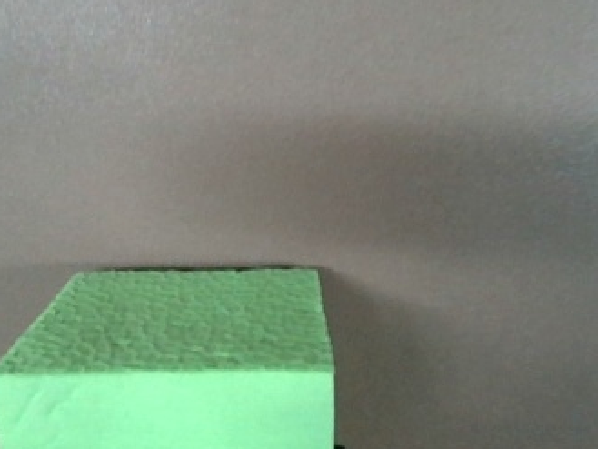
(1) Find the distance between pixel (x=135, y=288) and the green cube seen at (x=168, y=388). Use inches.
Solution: About 2.0 in
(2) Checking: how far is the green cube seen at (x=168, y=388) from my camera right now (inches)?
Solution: About 4.6 in
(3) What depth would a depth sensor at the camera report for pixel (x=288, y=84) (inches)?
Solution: About 6.8 in
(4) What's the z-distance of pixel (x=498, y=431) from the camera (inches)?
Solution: About 7.5 in
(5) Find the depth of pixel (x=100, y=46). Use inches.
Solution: About 6.7 in
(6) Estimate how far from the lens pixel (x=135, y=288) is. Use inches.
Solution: About 6.5 in
